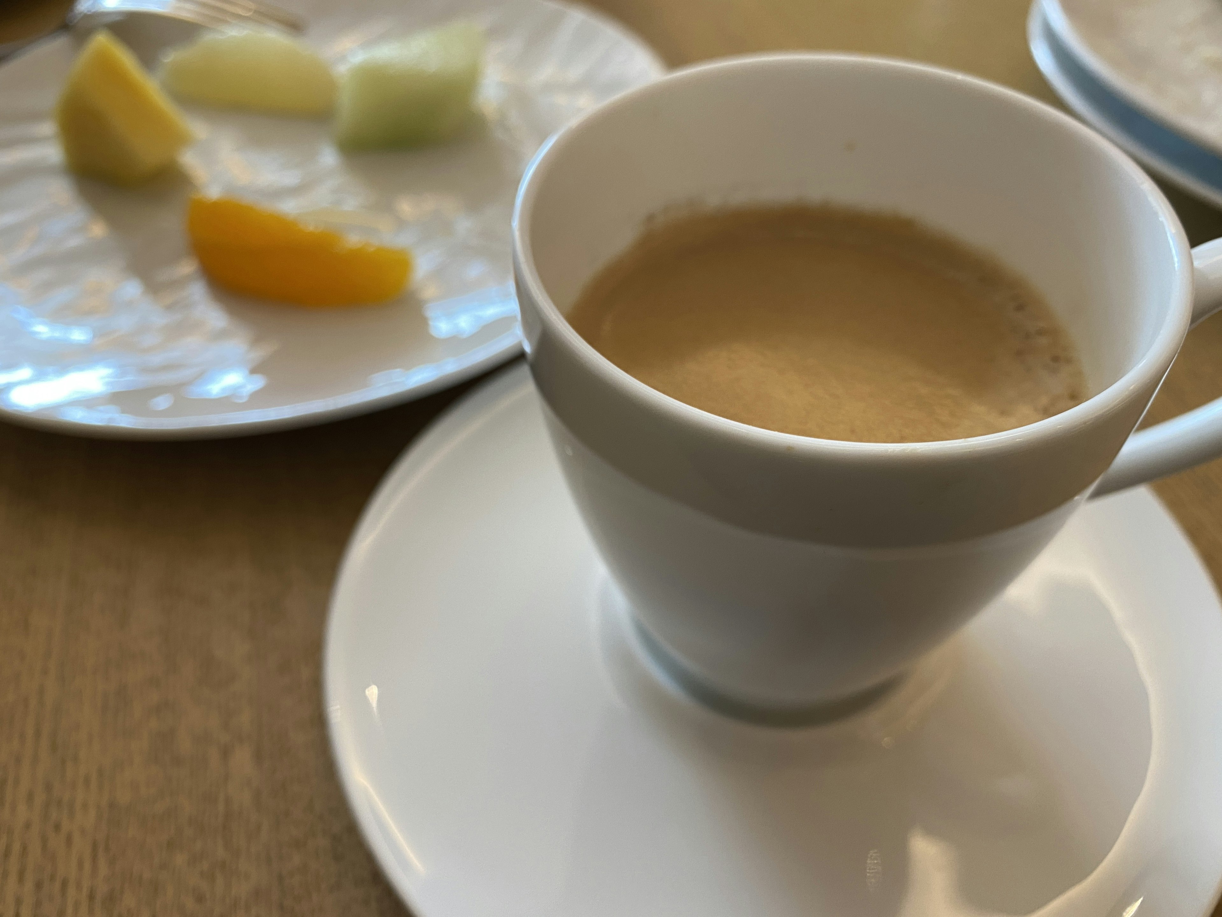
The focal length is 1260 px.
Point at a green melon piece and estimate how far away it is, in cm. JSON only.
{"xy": [410, 89], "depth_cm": 31.1}
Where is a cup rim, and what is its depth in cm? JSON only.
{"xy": [854, 448], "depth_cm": 14.1}
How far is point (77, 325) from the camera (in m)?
0.262
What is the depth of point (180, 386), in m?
0.243
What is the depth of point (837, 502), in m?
0.144
